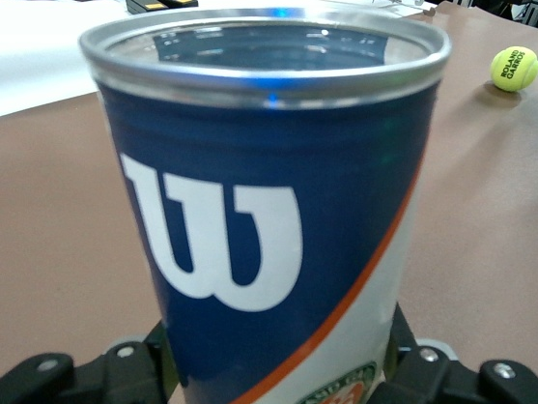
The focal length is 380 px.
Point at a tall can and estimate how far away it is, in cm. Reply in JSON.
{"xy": [269, 128], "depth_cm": 6.5}
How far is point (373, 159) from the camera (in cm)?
7.4
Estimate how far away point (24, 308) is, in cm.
24.1
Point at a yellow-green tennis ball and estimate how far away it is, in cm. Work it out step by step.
Location: (514, 69)
Opposite edges: (505, 49), (524, 87)
Size in pixels = √((524 - 505)² + (87 - 49)²) = 42 px
True size ≈ 6.9 cm
Depth = focal length × true size / size in pixels = 380 × 6.9 / 42 = 62.4 cm
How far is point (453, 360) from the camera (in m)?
0.110
